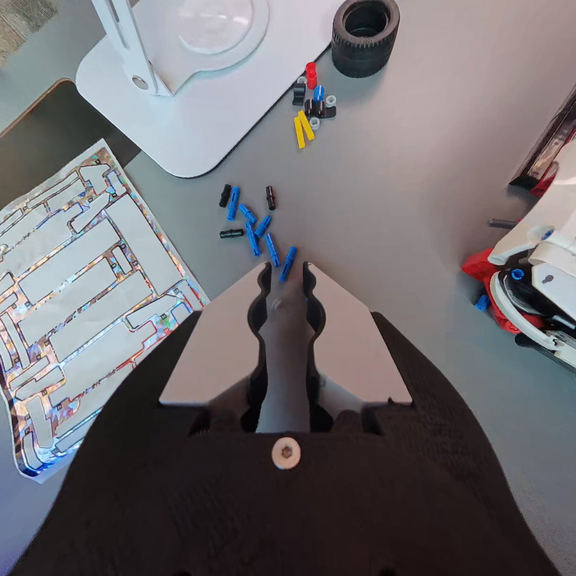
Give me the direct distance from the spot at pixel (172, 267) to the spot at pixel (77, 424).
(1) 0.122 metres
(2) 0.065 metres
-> (1)
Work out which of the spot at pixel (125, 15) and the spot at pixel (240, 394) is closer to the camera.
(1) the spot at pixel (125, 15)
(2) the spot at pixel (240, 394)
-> (2)
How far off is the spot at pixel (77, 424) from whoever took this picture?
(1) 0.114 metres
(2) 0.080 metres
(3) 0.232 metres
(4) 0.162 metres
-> (4)
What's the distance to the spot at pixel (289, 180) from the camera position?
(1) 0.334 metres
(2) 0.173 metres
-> (2)
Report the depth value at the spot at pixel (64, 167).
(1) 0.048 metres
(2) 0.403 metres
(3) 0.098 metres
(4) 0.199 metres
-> (4)
